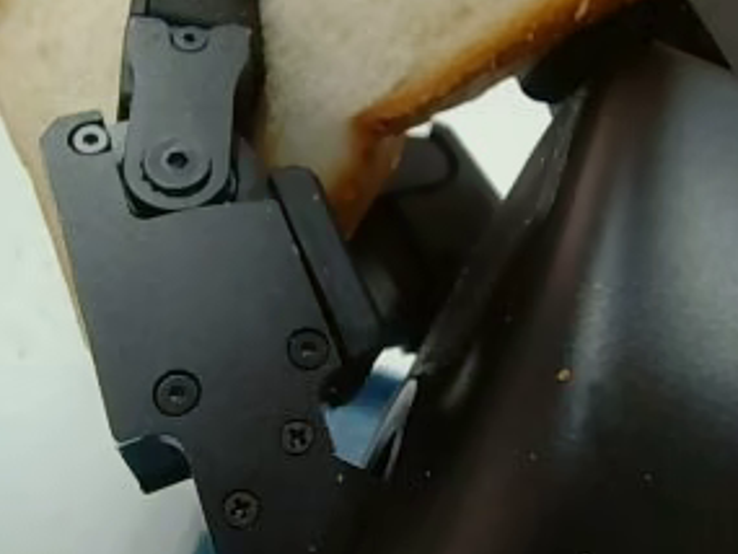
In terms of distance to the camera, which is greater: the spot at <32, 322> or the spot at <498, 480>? spot at <32, 322>
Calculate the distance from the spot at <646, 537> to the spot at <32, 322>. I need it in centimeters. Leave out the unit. 20.5
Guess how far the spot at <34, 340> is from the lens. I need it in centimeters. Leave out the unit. 22.1
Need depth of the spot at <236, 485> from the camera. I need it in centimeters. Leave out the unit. 7.0
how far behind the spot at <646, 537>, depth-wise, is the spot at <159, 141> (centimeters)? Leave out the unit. 2.4
